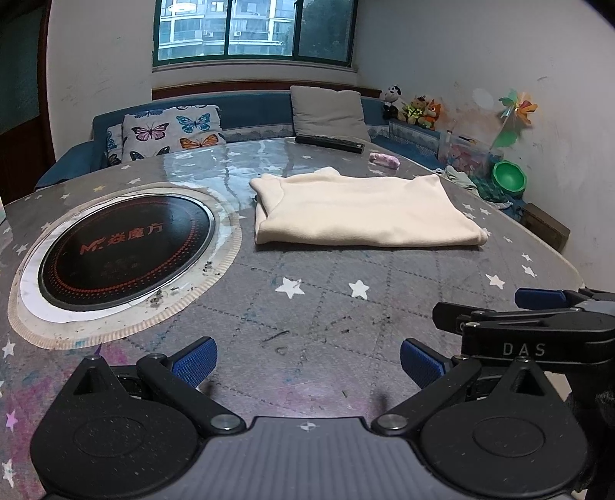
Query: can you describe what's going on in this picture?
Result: a black gripper is reaching over a grey table decorated with stars, with a folded cream cloth and a round black panel on it. another black device marked das is at the right edge. behind the table there's a blue sofa with cushions and some stuffed toys, under a window.
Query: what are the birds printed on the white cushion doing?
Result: they're butterflies, not birds
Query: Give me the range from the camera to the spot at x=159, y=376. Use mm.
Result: 79 millimeters.
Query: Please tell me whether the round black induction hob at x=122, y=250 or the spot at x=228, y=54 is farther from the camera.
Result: The spot at x=228, y=54.
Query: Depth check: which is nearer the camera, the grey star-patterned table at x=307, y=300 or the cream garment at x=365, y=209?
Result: The grey star-patterned table.
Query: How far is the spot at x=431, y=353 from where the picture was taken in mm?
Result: 112 millimeters.
